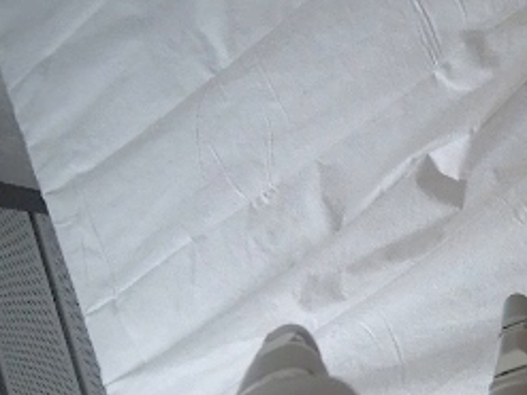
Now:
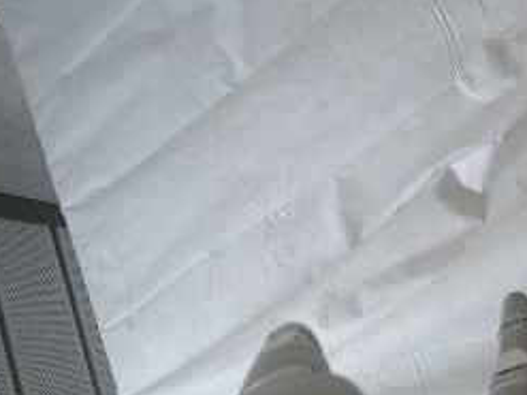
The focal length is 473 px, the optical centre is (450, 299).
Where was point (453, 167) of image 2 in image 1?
[432, 155]
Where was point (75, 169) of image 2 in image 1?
[56, 154]
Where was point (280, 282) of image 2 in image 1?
[263, 267]
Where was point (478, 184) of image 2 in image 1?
[456, 172]
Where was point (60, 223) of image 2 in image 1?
[40, 208]
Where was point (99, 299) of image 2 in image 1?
[81, 284]
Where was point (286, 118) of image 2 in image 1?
[269, 105]
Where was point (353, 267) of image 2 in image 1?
[334, 252]
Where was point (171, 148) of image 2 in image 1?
[153, 133]
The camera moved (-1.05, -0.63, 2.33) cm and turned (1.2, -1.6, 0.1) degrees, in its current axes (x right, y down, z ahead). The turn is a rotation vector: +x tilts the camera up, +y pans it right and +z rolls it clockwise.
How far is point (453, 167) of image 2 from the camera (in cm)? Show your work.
Same point in image 1: (432, 155)
Lens distortion: small, but non-square pixels can throw off triangulation
Estimated depth ≈ 59.4 cm
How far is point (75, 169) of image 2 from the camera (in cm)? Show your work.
Same point in image 1: (56, 154)
Lens distortion: small, but non-square pixels can throw off triangulation
Estimated depth ≈ 78.7 cm
